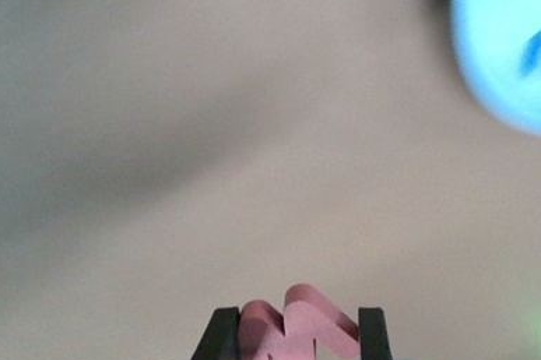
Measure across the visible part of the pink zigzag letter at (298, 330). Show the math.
Physical span: about 3.1 cm
Edge pixels: (239, 351), (346, 314)
Span in pixels = sqrt((346 - 239)^2 + (351 - 314)^2) = 113 px
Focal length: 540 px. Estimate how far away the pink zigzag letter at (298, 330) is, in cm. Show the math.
Depth = focal length * physical span / span in pixels = 540 * 3.1 / 113 = 14.8 cm
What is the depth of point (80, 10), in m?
0.21
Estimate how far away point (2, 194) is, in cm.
25.7
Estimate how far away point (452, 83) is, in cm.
28.5
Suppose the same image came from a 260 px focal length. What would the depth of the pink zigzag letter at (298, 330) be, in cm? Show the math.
Depth = focal length * physical span / span in pixels = 260 * 3.1 / 113 = 7.1 cm
